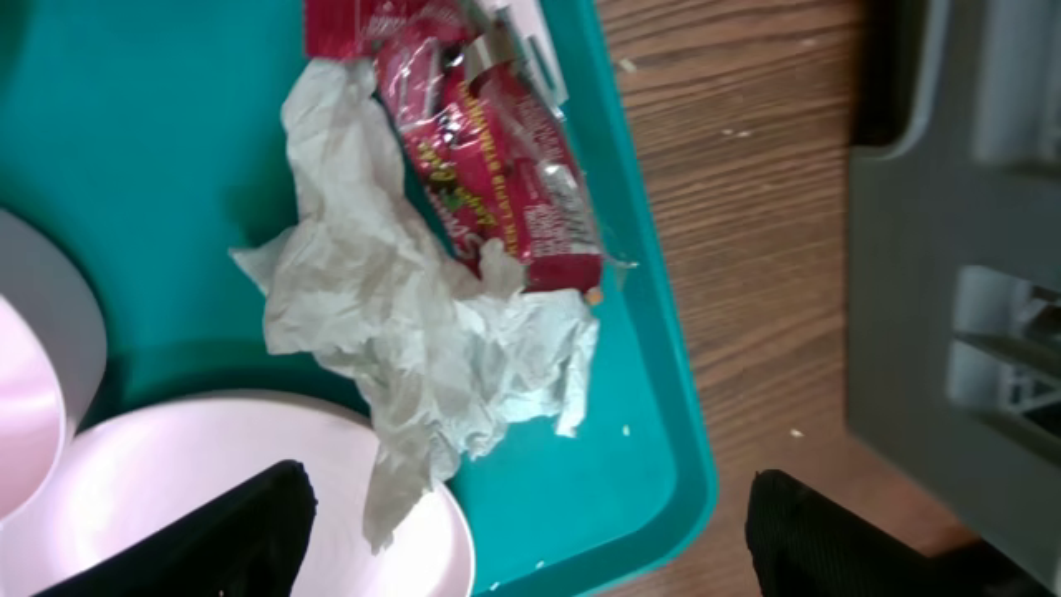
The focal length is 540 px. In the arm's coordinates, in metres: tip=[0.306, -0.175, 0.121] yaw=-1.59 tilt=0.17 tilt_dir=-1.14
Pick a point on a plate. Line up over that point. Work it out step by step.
Plate: at (156, 461)
Going straight down, the gripper lands at: (488, 310)
Gap right in the picture ≈ -0.134 m
Gap up in the picture ≈ -0.078 m
Picture right, in the arm's axes = (cos(yaw), sin(yaw)) = (cos(-1.59), sin(-1.59)) = (-0.019, -1.000)
Picture up, in the arm's axes = (-sin(yaw), cos(yaw)) = (1.000, -0.019)
Move = gap right * picture right + gap up * picture up = -0.134 * (-0.019, -1.000) + (-0.078) * (1.000, -0.019) = (-0.075, 0.135) m
New position = tip + move = (0.306, -0.175) + (-0.075, 0.135) = (0.231, -0.040) m
Distance to move = sqrt((-0.075)^2 + 0.135^2) = 0.154 m
Lined up before the move (within 0.02 m)? 0.154 >= 0.02, so no
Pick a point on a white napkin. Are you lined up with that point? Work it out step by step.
White napkin: at (461, 354)
Going straight down, the gripper lands at: (488, 310)
Gap right in the picture ≈ -0.009 m
Gap up in the picture ≈ -0.017 m
Picture right, in the arm's axes = (cos(yaw), sin(yaw)) = (cos(-1.59), sin(-1.59)) = (-0.019, -1.000)
Picture up, in the arm's axes = (-sin(yaw), cos(yaw)) = (1.000, -0.019)
Move = gap right * picture right + gap up * picture up = -0.009 * (-0.019, -1.000) + (-0.017) * (1.000, -0.019) = (-0.017, 0.009) m
New position = tip + move = (0.306, -0.175) + (-0.017, 0.009) = (0.289, -0.166) m
Distance to move = sqrt((-0.017)^2 + 0.009^2) = 0.019 m
Lined up (within 0.02 m)? 0.019 < 0.02, so yes
